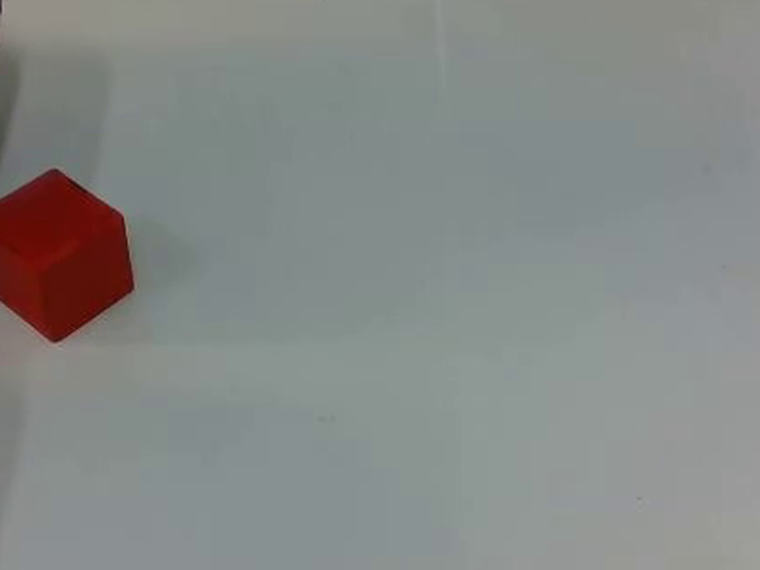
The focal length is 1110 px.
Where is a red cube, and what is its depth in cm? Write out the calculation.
Position in the image: (51, 243)
Edges: (15, 191), (96, 314)
Span in pixels = sqrt((96 - 15)^2 + (314 - 191)^2) = 147 px
Actual span ≈ 6.6 cm
Distance from the camera = focal length * actual span / span in pixels = 1110 * 6.6 / 147 = 49.8 cm
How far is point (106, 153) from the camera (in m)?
0.603
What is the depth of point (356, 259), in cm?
55.2
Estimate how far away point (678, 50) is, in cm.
66.8
